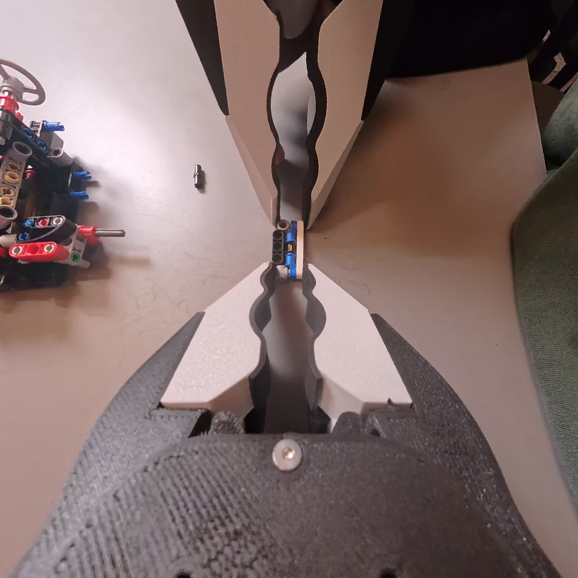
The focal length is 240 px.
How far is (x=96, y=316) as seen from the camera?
145 mm

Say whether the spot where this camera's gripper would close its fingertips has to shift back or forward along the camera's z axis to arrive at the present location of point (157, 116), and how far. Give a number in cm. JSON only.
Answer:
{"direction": "forward", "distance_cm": 3.1}

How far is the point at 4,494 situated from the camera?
0.121 meters

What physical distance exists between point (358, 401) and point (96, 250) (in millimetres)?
177

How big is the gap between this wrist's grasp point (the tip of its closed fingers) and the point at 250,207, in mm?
52

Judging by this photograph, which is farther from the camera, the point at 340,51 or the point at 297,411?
the point at 297,411

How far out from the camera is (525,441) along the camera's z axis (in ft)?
0.442

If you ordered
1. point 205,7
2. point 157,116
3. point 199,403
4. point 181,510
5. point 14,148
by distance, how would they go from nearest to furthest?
point 181,510
point 199,403
point 205,7
point 14,148
point 157,116

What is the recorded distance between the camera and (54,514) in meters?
0.045

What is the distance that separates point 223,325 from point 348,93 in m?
0.119

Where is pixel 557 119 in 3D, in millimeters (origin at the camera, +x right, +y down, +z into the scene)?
(193, -121, 174)

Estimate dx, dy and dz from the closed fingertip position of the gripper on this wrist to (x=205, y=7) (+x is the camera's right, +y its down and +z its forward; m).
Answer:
(-0.032, -0.092, -0.061)

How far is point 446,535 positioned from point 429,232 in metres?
0.164

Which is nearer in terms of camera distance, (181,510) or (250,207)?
(181,510)

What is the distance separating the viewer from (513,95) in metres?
0.199

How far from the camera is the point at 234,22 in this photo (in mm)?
95

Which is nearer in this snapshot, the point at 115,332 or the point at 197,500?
the point at 197,500

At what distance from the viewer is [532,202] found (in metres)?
0.165

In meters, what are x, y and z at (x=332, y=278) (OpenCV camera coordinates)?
(0.028, -0.007, 0.156)

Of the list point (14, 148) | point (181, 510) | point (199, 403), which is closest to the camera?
point (181, 510)

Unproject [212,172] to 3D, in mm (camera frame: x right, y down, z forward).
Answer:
(-55, -83, 173)

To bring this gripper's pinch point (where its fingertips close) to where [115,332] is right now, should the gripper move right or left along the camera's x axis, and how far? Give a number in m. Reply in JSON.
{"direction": "left", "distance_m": 0.103}

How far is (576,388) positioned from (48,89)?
40.7 centimetres

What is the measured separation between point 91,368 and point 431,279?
0.212 meters

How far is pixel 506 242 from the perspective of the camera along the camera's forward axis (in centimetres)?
16.6

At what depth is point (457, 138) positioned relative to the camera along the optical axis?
18.6cm

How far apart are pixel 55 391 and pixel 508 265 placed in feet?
0.937
